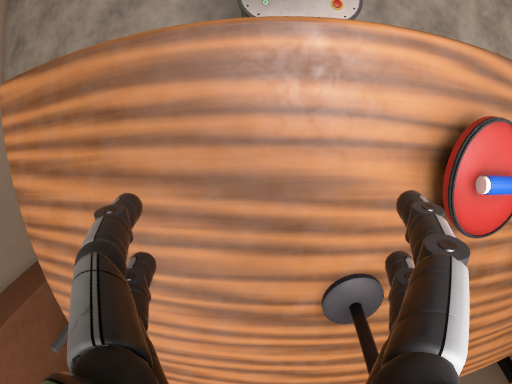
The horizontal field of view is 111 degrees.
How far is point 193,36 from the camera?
28.9 centimetres

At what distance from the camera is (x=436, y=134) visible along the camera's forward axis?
309 mm

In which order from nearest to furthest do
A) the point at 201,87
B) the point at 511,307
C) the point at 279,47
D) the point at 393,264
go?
1. the point at 393,264
2. the point at 279,47
3. the point at 201,87
4. the point at 511,307

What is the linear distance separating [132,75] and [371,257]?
443mm

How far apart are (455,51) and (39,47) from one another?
6.184 feet

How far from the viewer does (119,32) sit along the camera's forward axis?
1019 mm

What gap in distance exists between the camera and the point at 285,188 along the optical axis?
1.148ft

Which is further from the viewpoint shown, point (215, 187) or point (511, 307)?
point (511, 307)

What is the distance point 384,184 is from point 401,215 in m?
0.251

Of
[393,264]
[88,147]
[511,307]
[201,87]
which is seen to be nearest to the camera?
[393,264]

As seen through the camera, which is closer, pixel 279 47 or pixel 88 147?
pixel 279 47

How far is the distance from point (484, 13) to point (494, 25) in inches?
3.80

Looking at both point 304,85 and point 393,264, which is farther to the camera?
point 304,85

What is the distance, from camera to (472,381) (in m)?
1.483

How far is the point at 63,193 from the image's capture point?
1.233 feet

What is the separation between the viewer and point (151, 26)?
3.314 ft

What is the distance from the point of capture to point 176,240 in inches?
15.28

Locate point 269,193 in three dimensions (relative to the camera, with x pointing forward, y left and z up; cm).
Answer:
(35.4, -1.8, -0.2)

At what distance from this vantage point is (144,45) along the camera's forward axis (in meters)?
0.294

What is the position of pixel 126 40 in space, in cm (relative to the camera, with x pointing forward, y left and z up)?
(29.1, 17.9, 20.9)

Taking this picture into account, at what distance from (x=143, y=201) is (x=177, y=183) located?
6.5 centimetres

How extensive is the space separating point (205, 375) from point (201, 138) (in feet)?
1.785

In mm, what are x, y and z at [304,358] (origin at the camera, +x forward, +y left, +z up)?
(472, -102, -350)
